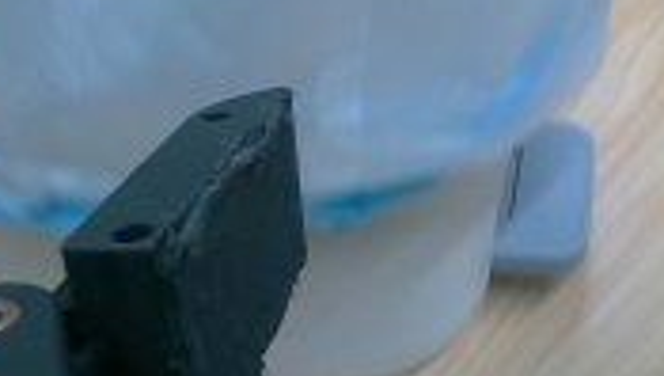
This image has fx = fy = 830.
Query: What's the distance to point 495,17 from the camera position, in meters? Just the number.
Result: 0.168
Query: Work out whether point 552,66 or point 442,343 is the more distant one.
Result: point 442,343
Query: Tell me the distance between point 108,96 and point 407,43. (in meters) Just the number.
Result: 0.058
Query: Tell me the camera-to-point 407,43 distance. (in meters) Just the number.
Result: 0.164
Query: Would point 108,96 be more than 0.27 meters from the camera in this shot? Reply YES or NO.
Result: NO
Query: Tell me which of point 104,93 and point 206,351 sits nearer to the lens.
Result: point 206,351
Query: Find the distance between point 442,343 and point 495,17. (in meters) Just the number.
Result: 0.141
